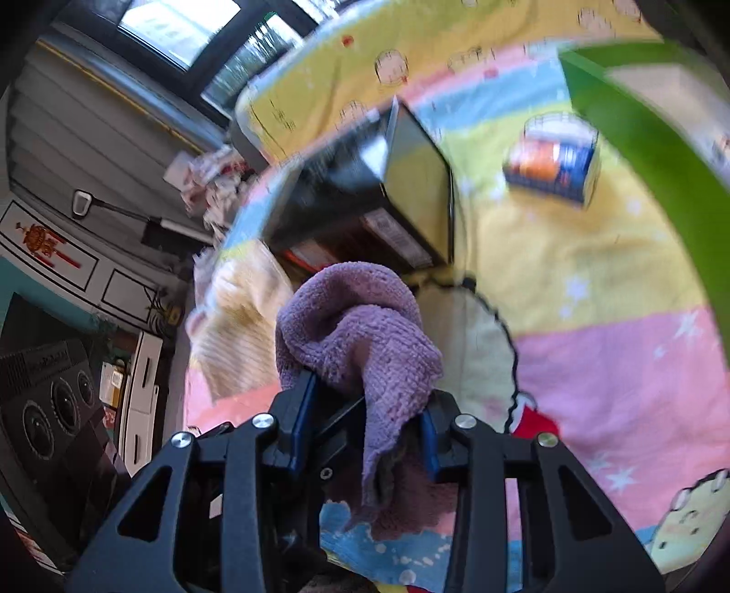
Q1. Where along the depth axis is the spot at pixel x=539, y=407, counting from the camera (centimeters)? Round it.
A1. Approx. 13 centimeters.

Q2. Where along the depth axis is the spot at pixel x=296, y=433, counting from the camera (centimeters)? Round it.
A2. Approx. 7 centimeters.

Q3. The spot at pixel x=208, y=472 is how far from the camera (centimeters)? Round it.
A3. Approx. 6 centimeters.

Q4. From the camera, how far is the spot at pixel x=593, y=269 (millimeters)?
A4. Approx. 133 millimeters.

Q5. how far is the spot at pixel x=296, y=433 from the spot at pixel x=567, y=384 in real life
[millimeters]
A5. Approx. 139 millimeters.

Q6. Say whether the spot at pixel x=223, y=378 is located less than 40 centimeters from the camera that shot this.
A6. Yes.

